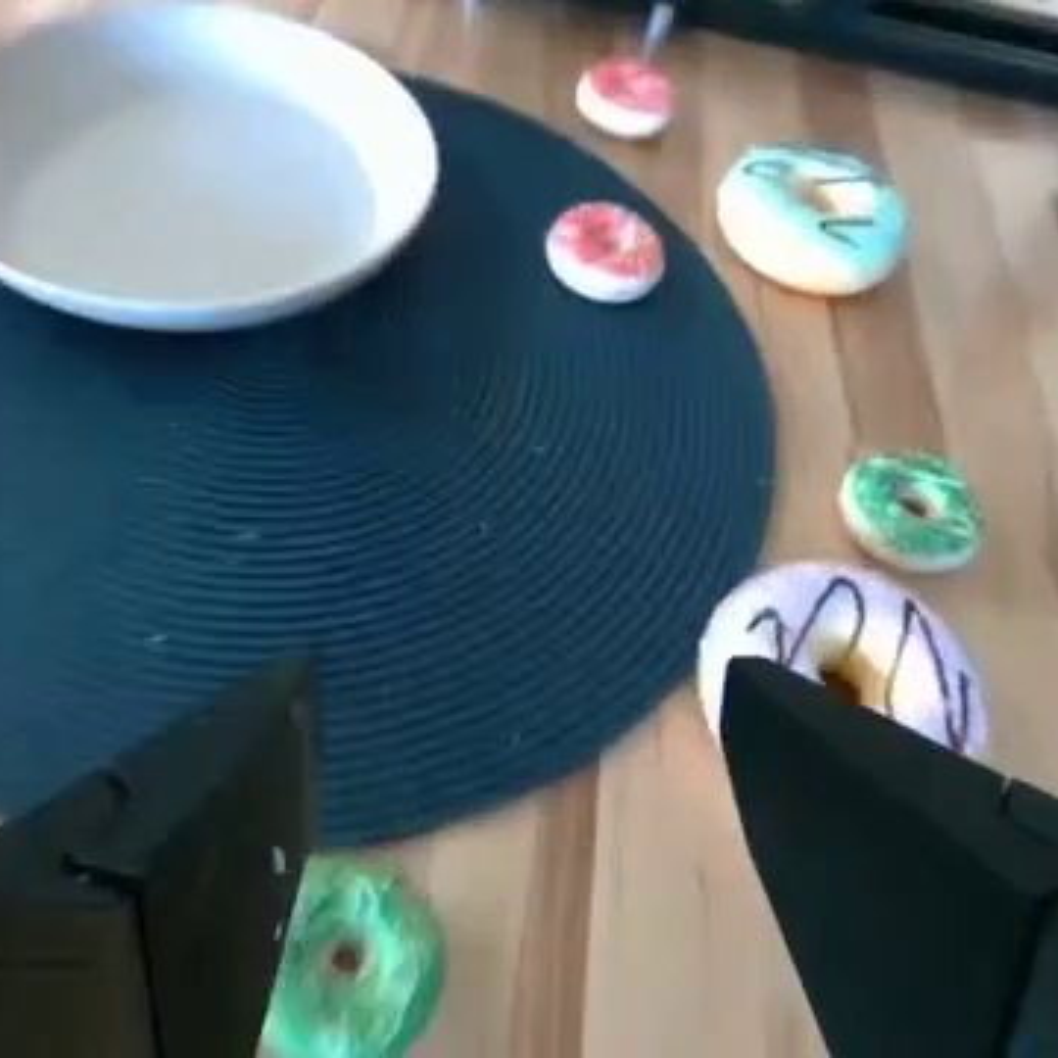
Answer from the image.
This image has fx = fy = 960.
Q: In physical terms, which is narrower: the small green donut near (x=909, y=504) or the pale turquoise-iced donut near (x=812, y=210)?
(a) the pale turquoise-iced donut (b) the small green donut
A: b
Q: Looking at the pale turquoise-iced donut near (x=812, y=210), would the pink donut near (x=824, y=618) have to come closer to the camera or go farther from it to end up there?
(a) closer (b) farther
A: b
Q: The pink donut near (x=824, y=618) remains still. In the picture, must the pale turquoise-iced donut near (x=812, y=210) travel down or up to get to it?
(a) up (b) down
A: b
Q: with the pale turquoise-iced donut near (x=812, y=210) as reference, is the small green donut near (x=909, y=504) up or down in the image
(a) up (b) down
A: b
